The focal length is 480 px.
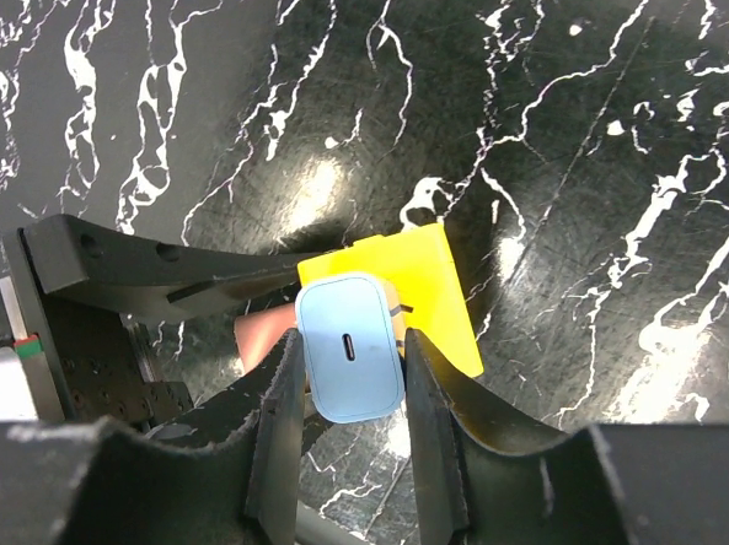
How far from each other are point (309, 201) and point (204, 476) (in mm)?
213

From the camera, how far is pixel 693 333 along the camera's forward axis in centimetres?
22.6

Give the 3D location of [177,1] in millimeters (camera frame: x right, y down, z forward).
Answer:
(-101, -147, 259)

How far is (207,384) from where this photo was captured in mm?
285

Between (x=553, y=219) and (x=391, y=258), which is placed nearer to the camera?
(x=391, y=258)

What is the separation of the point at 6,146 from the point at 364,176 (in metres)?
0.227

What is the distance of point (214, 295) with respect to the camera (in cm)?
19.1

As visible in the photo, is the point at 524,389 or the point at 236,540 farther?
the point at 524,389

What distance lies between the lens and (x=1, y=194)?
0.299 metres

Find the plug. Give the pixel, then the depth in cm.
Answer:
(348,349), 14.1 cm

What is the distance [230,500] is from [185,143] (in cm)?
24.4

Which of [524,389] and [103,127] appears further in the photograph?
[103,127]

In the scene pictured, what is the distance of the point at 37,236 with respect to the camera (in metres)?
0.131

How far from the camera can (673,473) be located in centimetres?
3.2

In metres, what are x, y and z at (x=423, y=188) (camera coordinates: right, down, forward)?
(0.030, -0.042, 0.244)

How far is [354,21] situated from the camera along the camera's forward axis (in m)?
0.241

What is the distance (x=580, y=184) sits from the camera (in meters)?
0.228

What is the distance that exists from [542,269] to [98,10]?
0.921 ft
